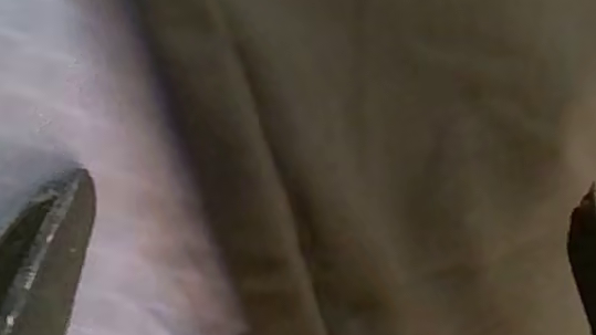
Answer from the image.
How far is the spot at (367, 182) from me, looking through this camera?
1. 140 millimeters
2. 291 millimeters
1. 140 millimeters
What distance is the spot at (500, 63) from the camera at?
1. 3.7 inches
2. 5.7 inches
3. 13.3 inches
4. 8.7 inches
2. 5.7 inches
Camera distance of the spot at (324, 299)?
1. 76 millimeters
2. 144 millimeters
2. 144 millimeters
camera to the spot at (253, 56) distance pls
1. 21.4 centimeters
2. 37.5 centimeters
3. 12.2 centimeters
3. 12.2 centimeters
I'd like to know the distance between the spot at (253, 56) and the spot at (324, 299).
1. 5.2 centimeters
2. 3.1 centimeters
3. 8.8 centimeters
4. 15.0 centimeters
1. 5.2 centimeters
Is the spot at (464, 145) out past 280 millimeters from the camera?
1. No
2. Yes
1. No
